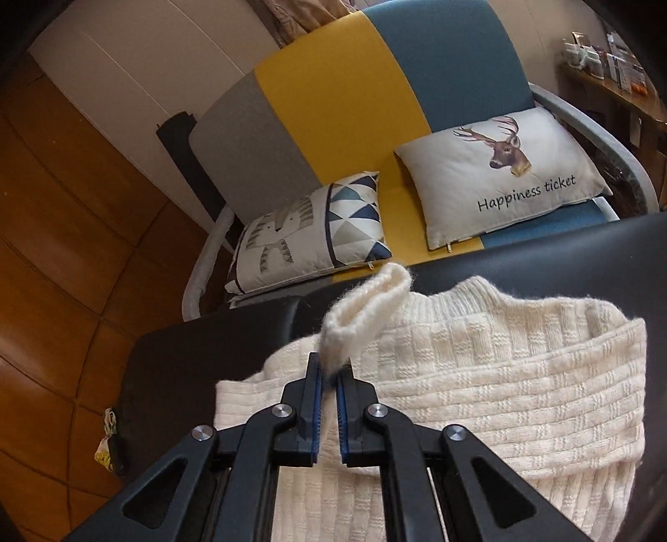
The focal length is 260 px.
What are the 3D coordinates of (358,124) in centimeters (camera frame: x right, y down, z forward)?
(8.6, -47.5, 61.6)

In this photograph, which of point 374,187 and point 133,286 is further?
point 133,286

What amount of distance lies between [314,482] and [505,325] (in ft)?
0.846

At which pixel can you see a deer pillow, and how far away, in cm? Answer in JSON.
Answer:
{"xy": [500, 167], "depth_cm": 42.3}

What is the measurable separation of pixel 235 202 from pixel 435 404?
93.2 centimetres

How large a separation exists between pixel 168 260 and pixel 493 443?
55.99 inches

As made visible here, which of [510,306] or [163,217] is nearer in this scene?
[510,306]

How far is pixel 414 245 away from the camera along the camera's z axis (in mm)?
586

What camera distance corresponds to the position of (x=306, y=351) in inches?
12.34

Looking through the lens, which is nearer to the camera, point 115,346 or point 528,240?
point 528,240

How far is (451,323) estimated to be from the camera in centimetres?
23.7

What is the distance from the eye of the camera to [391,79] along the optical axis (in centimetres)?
49.9

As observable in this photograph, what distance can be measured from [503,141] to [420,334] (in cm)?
52.8

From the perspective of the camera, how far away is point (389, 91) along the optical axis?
1.721 ft

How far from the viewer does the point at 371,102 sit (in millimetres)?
562

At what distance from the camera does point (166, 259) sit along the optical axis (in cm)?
113.7

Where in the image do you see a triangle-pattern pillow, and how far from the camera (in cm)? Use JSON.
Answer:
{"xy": [317, 238], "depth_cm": 62.3}

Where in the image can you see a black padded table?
(584, 259)

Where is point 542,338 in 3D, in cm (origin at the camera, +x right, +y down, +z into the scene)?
(21.2, 4.8, 18.4)

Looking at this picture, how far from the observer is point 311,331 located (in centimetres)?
36.1

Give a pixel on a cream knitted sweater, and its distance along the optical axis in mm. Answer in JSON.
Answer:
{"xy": [480, 367], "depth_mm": 204}

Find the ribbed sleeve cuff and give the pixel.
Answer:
(367, 309)
